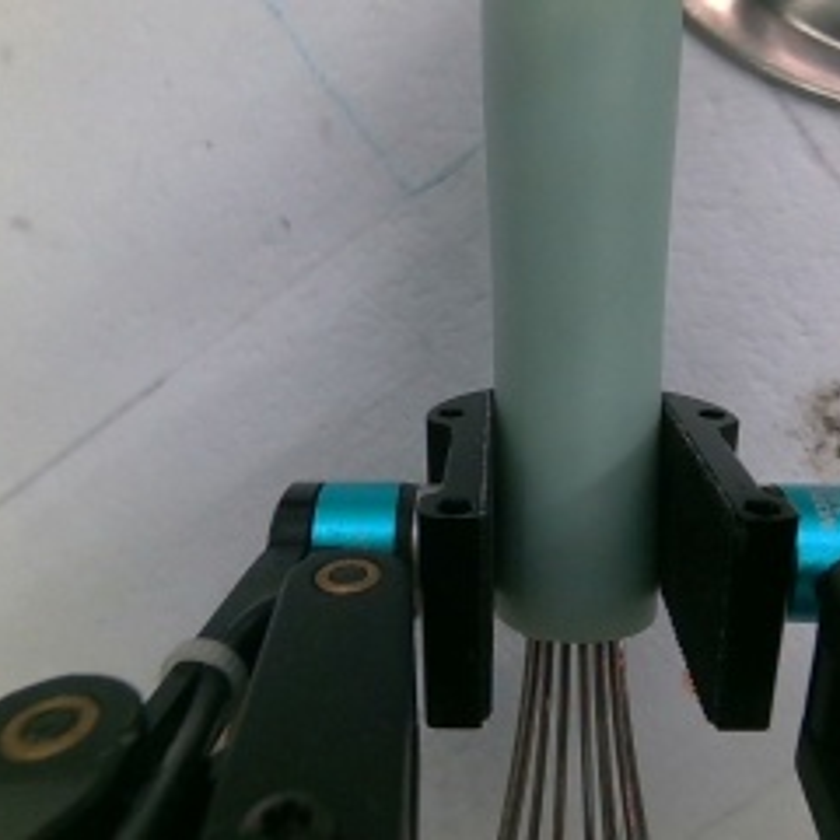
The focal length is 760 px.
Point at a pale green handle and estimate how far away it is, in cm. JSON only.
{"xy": [579, 54], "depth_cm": 7.8}
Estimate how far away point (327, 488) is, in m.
0.084
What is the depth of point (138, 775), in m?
0.053
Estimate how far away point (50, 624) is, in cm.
13.9
